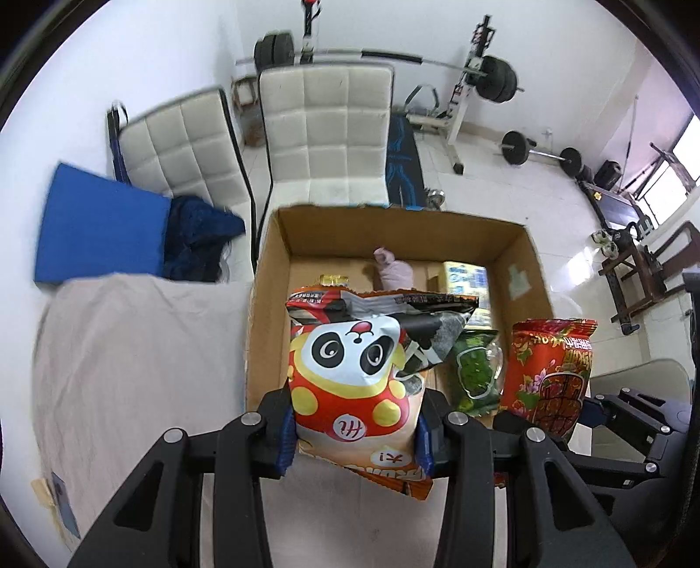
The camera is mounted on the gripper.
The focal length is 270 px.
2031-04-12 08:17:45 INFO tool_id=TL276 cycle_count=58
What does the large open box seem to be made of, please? Brown cardboard
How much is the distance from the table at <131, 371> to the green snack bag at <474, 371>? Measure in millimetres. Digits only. 485
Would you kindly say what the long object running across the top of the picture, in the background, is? A barbell with black weights
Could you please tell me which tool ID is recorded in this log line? The recorded tool ID is TL276.
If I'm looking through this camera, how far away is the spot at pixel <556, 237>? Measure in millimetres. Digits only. 1385
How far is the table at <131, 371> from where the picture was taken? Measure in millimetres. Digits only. 296
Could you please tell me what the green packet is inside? The green packet is inside an open cardboard box.
